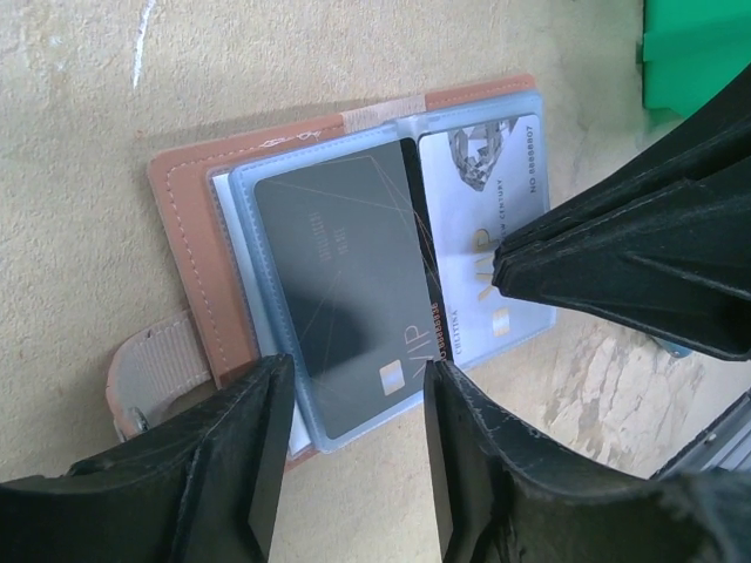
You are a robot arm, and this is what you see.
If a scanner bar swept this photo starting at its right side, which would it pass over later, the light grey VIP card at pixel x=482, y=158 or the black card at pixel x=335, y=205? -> the black card
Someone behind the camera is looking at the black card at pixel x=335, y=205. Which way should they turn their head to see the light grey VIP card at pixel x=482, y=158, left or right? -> right
